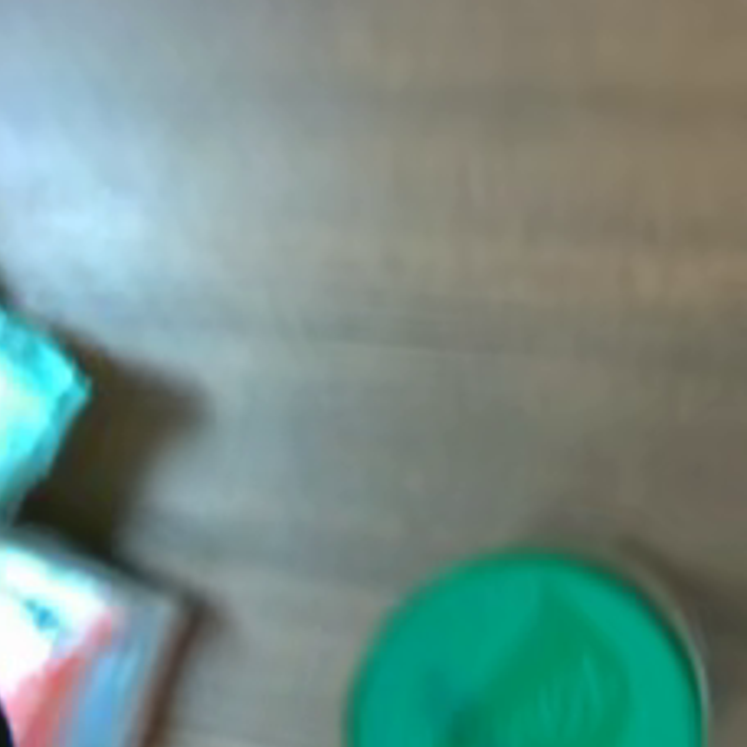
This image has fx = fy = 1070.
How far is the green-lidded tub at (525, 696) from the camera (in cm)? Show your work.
True span: about 6.3 cm
Opposite edges: (348, 738), (706, 738)
Span in the image = 706 - 348 = 358 px
Distance from the camera = focal length * true span / span in the image = 1070 * 6.3 / 358 = 18.8 cm
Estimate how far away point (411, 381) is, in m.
0.29
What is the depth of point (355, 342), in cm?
29.3
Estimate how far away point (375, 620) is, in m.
0.28
